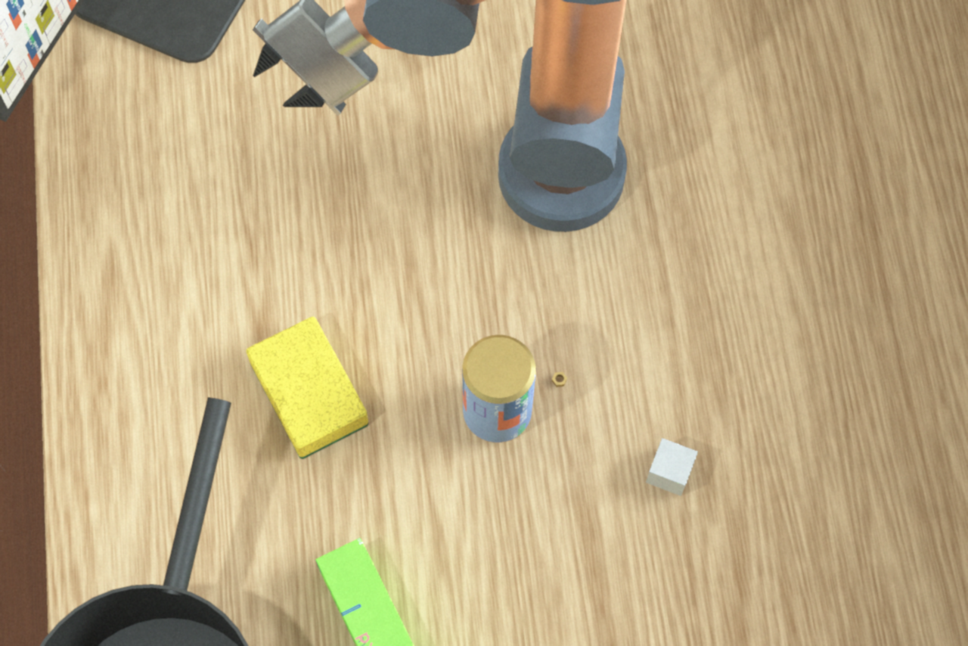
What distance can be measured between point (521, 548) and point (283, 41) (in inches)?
20.44

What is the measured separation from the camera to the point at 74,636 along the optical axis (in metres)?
1.497

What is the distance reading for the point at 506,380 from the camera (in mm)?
1529

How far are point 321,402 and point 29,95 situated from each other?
43.97 inches

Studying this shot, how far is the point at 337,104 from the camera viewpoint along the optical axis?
5.315 ft

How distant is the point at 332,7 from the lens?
1813mm

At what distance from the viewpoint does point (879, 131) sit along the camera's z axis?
69.36 inches

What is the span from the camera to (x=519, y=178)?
1.700 m

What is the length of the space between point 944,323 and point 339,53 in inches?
25.40

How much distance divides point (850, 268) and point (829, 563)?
30.3 cm

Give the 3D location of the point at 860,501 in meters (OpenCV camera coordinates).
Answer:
(0.355, 0.169, 1.616)

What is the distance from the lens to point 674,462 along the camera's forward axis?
5.223 feet

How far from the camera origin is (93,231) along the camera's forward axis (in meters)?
1.715

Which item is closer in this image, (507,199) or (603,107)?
(603,107)

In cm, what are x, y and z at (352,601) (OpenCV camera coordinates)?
(-11.8, 25.0, 153.9)

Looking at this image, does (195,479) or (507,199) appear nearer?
(195,479)

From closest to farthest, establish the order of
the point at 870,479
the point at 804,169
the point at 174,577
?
1. the point at 174,577
2. the point at 870,479
3. the point at 804,169
